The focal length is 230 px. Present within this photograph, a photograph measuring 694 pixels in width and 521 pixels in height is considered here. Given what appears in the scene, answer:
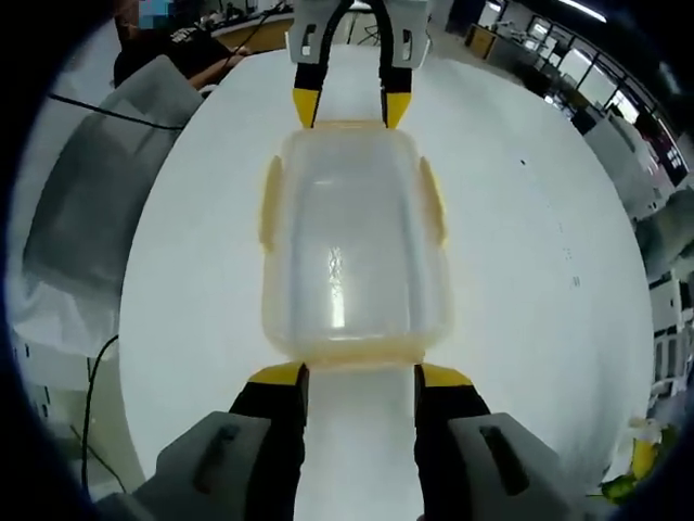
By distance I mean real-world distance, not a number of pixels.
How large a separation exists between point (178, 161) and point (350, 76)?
0.345 meters

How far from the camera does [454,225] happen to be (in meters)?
0.226

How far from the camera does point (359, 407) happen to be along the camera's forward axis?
0.534ft

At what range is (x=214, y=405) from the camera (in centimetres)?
15.1

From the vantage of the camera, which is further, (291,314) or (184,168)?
(184,168)

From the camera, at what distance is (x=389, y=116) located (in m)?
0.160

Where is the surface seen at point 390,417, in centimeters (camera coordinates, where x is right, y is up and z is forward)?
(3.0, -12.8, 16.0)

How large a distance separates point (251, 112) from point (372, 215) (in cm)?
28.0

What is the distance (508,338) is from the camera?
187 millimetres

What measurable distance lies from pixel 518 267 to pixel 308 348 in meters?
0.237

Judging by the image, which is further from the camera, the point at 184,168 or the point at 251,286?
the point at 184,168

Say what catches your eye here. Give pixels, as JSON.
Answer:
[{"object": "person", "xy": [163, 54]}]

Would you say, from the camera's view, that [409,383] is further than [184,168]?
No

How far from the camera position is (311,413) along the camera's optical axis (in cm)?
15.9

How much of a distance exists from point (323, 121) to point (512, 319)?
341mm

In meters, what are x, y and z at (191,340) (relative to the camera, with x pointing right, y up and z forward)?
(-0.156, -0.072, 0.170)

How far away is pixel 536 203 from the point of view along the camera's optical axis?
25.3 cm

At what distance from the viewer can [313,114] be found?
15.6 cm
